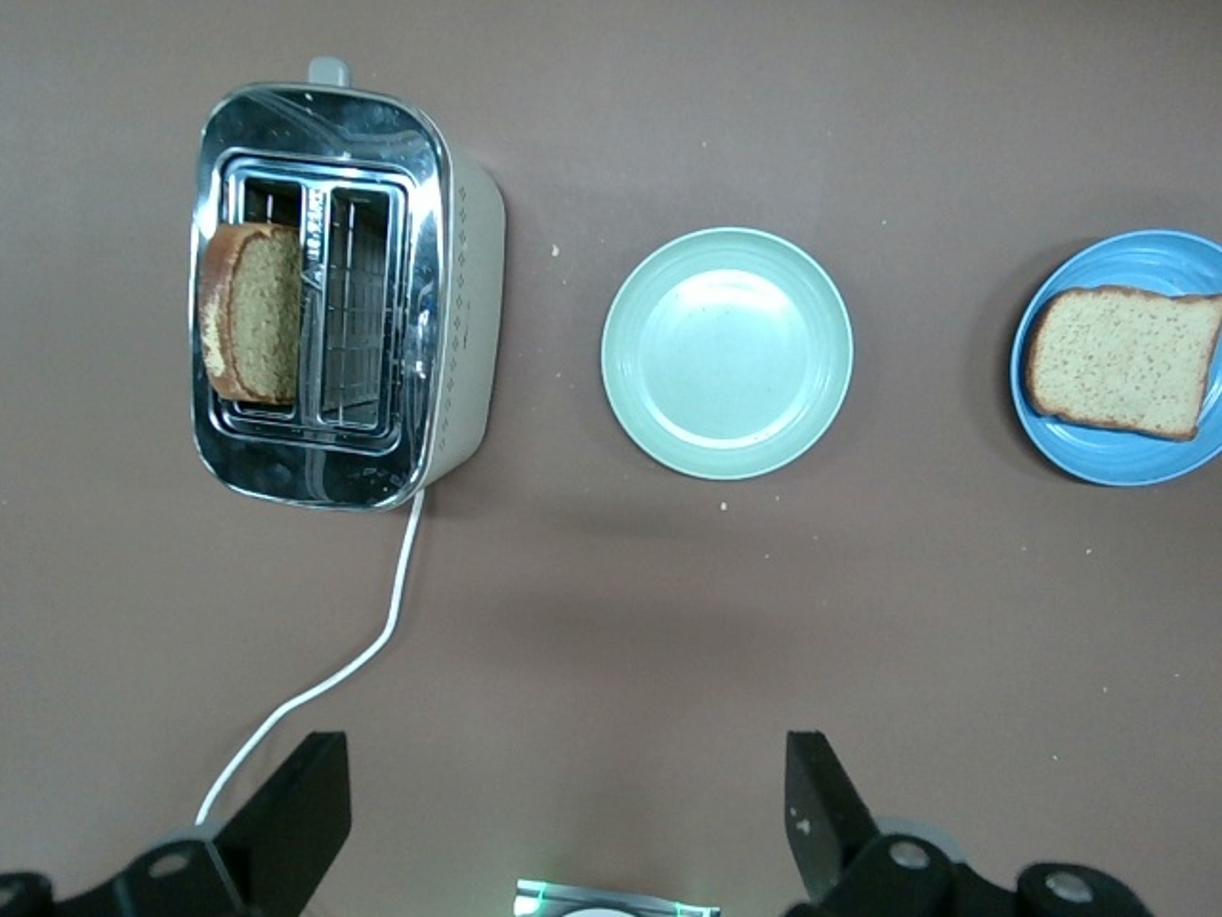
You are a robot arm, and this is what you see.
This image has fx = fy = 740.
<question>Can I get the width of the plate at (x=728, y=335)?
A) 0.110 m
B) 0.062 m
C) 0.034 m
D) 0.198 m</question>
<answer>D) 0.198 m</answer>
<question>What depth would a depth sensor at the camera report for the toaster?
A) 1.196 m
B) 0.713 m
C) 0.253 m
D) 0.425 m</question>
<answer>D) 0.425 m</answer>
